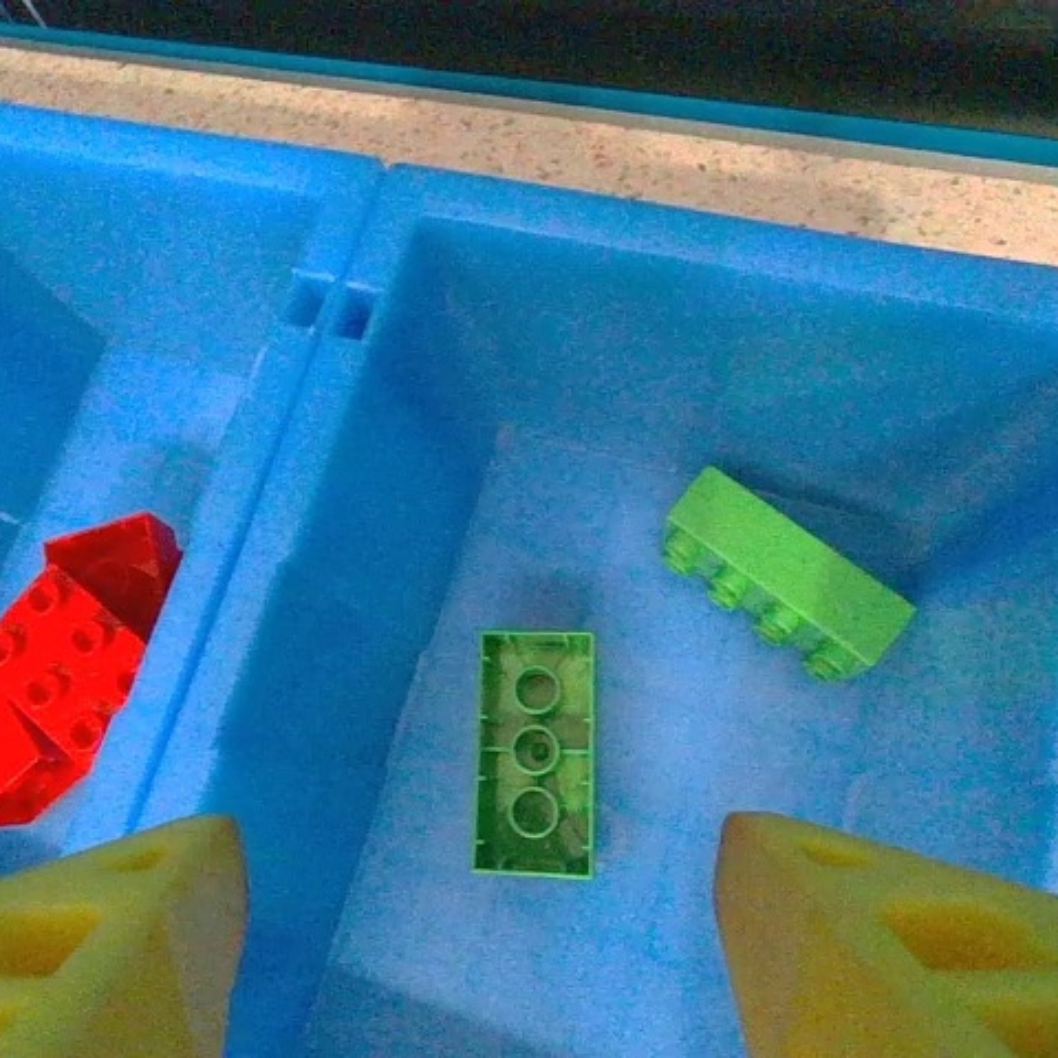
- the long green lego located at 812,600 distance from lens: 217 mm.
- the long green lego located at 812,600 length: 63 mm.
